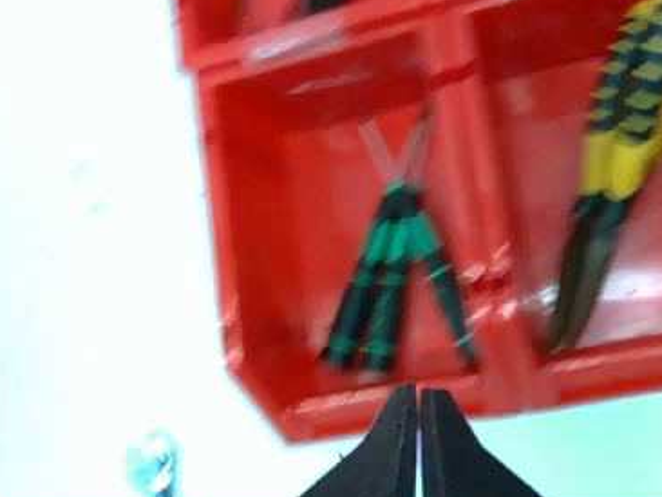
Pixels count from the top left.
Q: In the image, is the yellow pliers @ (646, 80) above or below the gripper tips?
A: above
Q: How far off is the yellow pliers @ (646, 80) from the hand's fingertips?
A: ~0.207 m
